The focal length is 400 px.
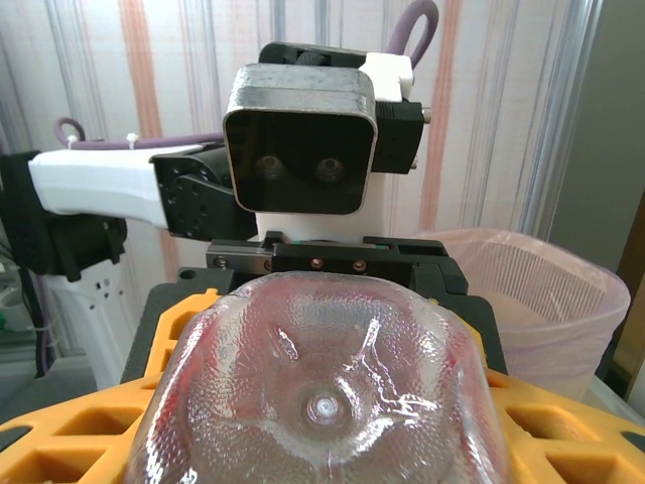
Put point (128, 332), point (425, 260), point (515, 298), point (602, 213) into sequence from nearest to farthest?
point (425, 260) → point (128, 332) → point (515, 298) → point (602, 213)

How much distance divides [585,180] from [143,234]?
7.944ft

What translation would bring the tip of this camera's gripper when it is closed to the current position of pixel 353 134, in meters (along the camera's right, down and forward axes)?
(0.009, -0.064, 0.019)

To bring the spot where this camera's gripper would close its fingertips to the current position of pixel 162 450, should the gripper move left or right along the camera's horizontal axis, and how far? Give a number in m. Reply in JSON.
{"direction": "left", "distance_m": 0.023}

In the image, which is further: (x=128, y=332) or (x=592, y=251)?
(x=592, y=251)

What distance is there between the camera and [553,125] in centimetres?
77.4

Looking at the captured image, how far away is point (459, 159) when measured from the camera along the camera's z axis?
791 mm

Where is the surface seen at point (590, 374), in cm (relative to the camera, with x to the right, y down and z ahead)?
(30.8, 15.4, 44.9)

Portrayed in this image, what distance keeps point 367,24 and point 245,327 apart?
718 millimetres

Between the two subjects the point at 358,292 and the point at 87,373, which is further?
the point at 87,373

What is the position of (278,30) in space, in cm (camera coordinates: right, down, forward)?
(-6.9, -34.6, 65.5)

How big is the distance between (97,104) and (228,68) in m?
0.227

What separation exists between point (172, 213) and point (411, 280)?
0.185 meters

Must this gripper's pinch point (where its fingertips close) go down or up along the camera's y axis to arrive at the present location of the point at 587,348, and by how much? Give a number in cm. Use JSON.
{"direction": "down", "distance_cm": 8.0}

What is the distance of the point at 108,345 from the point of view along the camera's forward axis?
0.439 m

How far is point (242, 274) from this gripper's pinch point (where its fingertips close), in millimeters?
73

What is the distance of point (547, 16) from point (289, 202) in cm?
80.7

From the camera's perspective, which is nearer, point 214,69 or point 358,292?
point 358,292

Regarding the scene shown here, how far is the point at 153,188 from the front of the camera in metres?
0.275

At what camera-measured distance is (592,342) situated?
0.409 m

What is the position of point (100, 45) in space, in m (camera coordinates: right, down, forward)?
(-0.351, -0.309, 0.628)

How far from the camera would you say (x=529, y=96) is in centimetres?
75.9

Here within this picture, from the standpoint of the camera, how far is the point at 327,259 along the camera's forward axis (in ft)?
0.481

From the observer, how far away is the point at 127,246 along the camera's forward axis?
75.8 centimetres

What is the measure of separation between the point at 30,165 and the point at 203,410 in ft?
1.275

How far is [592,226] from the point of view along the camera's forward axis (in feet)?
7.342

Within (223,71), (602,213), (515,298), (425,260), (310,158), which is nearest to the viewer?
(310,158)
